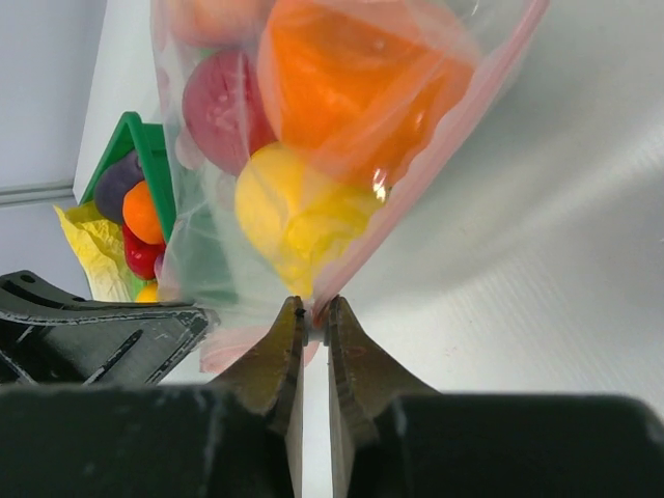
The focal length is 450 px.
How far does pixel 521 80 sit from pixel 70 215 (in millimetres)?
577

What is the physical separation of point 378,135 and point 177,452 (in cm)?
14.2

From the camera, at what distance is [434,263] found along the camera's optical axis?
0.299 m

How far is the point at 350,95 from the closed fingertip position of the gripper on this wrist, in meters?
0.072

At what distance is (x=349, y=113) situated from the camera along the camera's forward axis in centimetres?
15.9

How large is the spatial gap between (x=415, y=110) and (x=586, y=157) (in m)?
0.119

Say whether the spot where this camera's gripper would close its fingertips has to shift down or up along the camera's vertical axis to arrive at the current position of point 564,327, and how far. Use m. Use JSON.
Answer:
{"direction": "down", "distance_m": 0.026}

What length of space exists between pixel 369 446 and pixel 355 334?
0.066m

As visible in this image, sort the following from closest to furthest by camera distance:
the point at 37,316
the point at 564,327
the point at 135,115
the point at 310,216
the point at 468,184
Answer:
the point at 310,216, the point at 37,316, the point at 564,327, the point at 468,184, the point at 135,115

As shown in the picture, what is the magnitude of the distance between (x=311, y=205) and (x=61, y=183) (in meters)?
0.937

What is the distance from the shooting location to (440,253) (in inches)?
11.58

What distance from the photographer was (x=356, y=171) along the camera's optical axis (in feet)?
0.543

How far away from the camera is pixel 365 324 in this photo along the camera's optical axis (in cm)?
35.7

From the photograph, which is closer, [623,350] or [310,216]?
[310,216]

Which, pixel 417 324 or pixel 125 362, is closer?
pixel 125 362

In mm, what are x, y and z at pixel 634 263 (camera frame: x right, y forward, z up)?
(144, 216, -6)

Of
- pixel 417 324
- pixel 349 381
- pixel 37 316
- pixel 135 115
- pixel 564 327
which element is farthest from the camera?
pixel 135 115

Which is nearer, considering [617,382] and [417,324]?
[617,382]

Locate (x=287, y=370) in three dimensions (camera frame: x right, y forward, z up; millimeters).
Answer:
(-9, 85, -23)

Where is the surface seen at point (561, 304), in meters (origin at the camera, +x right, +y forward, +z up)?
(0.124, 0.245, -0.030)

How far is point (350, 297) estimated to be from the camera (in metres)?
0.362

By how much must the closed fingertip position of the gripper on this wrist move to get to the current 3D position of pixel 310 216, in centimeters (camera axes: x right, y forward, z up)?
(-0.2, 1.9, 2.9)

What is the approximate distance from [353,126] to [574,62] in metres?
0.132

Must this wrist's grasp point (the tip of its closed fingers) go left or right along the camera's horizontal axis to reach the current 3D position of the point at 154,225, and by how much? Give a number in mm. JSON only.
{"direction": "left", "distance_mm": 185}

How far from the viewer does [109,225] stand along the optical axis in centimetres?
57.6

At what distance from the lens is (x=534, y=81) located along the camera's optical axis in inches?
9.14

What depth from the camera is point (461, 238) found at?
0.923 feet
